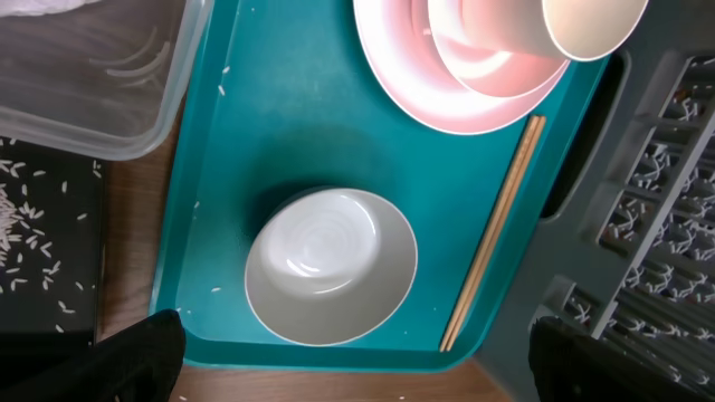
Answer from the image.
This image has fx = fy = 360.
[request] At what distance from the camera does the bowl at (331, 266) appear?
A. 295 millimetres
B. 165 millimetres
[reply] A. 295 millimetres
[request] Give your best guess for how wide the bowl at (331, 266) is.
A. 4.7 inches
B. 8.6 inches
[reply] A. 4.7 inches
